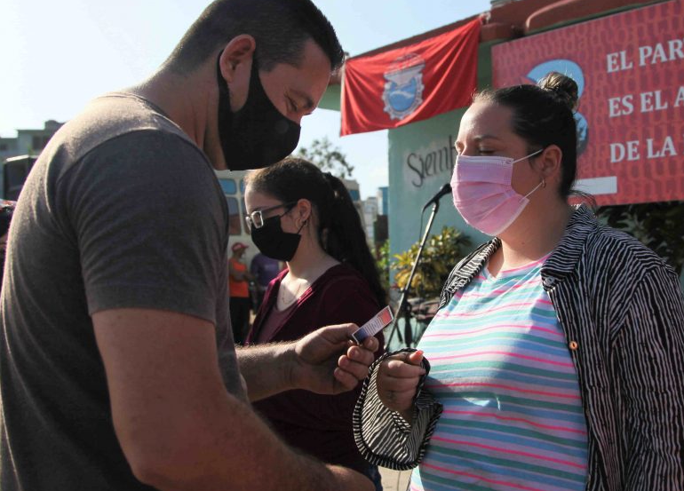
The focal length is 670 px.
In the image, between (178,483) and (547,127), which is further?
(547,127)

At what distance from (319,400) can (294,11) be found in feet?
4.19

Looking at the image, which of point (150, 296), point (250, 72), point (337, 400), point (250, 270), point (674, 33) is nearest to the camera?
point (150, 296)

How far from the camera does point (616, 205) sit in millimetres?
6844

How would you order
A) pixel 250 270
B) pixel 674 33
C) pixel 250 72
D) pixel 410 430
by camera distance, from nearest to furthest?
pixel 250 72 → pixel 410 430 → pixel 674 33 → pixel 250 270

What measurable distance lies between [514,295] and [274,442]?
2.78ft

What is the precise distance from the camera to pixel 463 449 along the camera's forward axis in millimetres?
1620

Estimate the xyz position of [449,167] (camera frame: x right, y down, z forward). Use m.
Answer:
(1.44, -1.05, 8.88)

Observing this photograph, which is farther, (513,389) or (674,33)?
(674,33)

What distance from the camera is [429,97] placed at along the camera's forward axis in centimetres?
748

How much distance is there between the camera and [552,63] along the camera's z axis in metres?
6.60

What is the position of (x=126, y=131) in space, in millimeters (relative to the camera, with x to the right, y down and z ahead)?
(-326, -173, 1036)

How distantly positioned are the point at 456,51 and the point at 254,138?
20.4 feet

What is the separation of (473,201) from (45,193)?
1233 millimetres

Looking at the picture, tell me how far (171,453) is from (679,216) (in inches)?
257

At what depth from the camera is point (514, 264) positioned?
1822 millimetres

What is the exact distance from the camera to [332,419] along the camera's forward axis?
7.24ft

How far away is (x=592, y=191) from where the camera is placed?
628 cm

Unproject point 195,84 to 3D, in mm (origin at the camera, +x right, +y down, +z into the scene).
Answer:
(-284, -314, 1325)

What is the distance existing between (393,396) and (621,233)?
2.34ft

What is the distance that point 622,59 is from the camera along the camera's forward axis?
6051mm

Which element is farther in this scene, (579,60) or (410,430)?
(579,60)

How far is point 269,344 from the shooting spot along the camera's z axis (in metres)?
2.12
